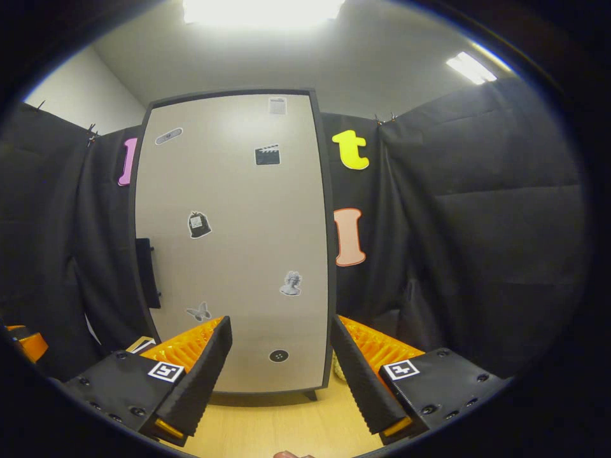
| sensor-to-pixel (342, 173) distance | 41.2 inches |
| farther item, pixel (119, 260) vs pixel (157, 295) | pixel (119, 260) |
| depth of pixel (156, 158) | 11.8 inches |
